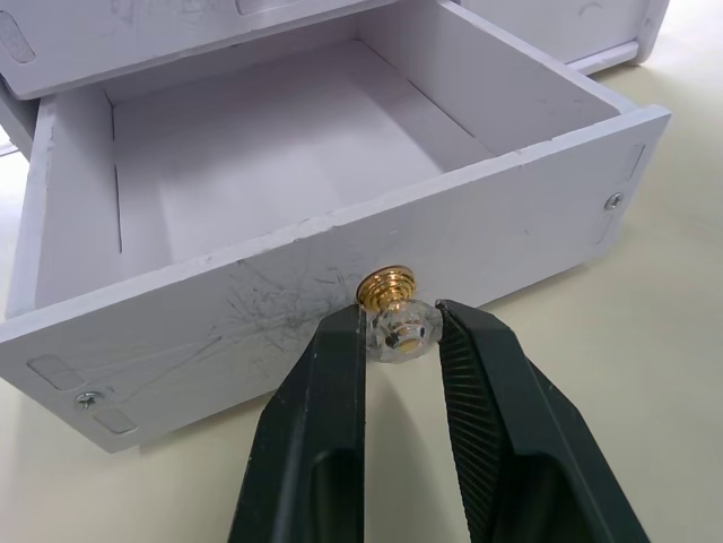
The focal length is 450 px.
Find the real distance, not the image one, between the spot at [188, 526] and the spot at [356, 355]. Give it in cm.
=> 6.2
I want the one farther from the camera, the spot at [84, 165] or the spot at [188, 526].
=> spot at [84, 165]
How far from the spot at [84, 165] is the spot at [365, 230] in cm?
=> 10.9
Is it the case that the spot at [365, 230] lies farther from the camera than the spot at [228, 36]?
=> nope
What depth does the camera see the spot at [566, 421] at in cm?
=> 6.2
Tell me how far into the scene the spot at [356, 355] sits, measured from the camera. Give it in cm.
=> 7.4
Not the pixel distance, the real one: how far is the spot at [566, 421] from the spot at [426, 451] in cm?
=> 4.4
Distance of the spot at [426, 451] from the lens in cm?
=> 9.8
